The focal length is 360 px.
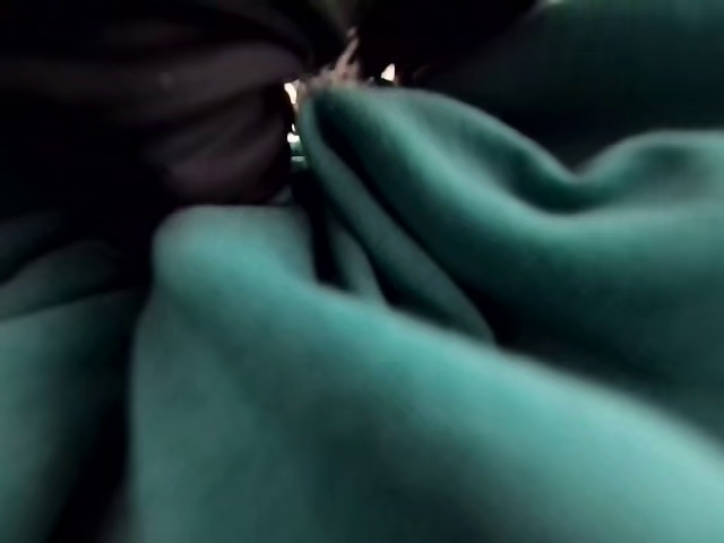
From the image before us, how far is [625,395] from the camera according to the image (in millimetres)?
50

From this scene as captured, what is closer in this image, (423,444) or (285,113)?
(423,444)

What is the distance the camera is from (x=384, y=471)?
0.036 meters

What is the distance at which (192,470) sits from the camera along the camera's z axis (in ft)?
0.132

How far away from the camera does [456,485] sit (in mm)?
33

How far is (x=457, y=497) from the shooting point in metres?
0.033

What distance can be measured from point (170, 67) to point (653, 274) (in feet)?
0.233

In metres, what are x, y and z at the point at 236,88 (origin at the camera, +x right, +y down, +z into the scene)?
(-0.016, -0.030, 0.054)

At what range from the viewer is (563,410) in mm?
35

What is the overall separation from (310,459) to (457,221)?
0.039 m

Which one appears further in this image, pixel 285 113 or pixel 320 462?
pixel 285 113

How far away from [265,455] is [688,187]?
74 mm

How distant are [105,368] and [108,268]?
1.7 centimetres

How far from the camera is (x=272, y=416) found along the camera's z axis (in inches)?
1.60

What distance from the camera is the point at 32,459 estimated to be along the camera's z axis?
0.044 meters

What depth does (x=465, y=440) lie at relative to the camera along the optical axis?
34 mm

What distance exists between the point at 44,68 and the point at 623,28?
10.1cm

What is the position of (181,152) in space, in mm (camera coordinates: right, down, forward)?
(-24, -20, 54)

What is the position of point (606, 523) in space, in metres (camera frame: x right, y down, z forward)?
(0.029, 0.026, 0.039)

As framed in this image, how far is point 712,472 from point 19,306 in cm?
9.4
